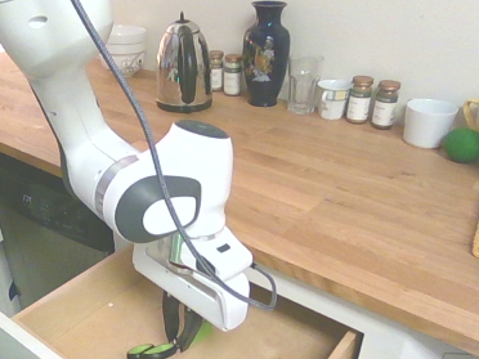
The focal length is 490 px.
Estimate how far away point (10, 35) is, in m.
0.402
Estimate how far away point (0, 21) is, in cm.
39.4
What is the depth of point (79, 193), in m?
0.609
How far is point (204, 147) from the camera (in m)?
0.568
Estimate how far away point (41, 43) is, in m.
0.401
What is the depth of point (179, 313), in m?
0.747
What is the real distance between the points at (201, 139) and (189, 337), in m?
0.316
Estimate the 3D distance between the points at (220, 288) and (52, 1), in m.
0.380
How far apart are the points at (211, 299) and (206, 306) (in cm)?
1.8
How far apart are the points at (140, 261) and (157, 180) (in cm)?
23.4
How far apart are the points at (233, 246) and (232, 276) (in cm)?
4.5
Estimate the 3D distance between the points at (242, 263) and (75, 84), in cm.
29.4
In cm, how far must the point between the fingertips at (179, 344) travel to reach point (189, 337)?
3.6
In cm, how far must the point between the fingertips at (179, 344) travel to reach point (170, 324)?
3.9
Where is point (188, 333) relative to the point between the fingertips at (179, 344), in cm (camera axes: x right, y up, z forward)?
1.3, 2.5, -4.0
